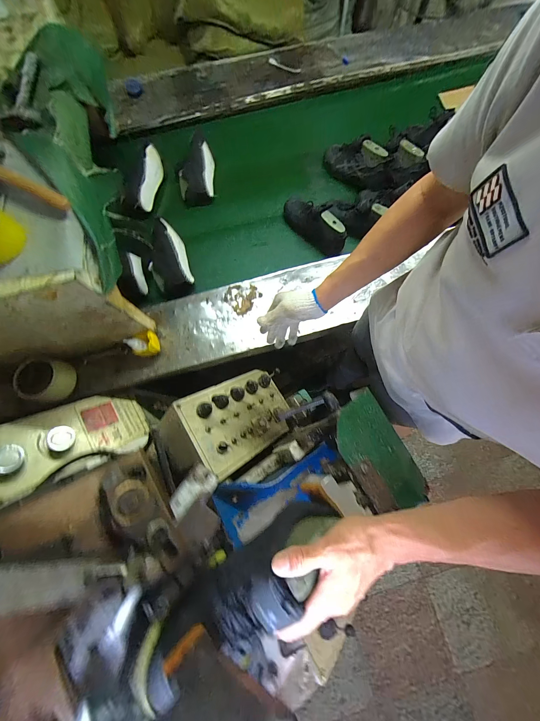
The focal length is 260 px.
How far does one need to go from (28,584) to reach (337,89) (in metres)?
1.57

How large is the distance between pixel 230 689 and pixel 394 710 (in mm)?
1695

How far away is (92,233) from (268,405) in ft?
2.02

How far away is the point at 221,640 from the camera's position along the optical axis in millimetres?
296

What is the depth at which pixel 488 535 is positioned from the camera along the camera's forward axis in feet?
0.95

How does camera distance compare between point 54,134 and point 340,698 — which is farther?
point 340,698

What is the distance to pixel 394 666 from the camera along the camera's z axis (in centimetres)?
120.3

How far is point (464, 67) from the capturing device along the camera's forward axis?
1041 mm

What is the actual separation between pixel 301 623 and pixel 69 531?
26.4 centimetres

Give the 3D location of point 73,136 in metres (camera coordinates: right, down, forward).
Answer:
(-0.450, -0.513, 0.581)

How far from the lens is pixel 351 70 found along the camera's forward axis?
99.3 cm

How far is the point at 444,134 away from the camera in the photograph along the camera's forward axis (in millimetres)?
274

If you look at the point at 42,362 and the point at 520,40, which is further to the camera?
the point at 42,362

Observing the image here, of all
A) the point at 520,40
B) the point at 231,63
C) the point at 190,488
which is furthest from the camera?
the point at 231,63

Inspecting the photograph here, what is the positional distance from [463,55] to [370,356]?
1.41 metres

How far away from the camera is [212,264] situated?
0.93 metres

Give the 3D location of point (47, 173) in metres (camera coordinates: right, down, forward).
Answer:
(-0.438, -0.368, 0.502)

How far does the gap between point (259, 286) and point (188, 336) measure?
10.85 inches

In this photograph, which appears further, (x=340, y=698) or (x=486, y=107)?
(x=340, y=698)

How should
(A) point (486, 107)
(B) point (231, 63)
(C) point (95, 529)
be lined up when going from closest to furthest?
(A) point (486, 107)
(C) point (95, 529)
(B) point (231, 63)

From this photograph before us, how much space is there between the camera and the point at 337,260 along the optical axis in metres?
0.84

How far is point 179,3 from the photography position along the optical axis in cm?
136.5

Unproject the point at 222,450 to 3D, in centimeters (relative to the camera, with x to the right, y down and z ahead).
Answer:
(-11.8, 22.1, 64.9)
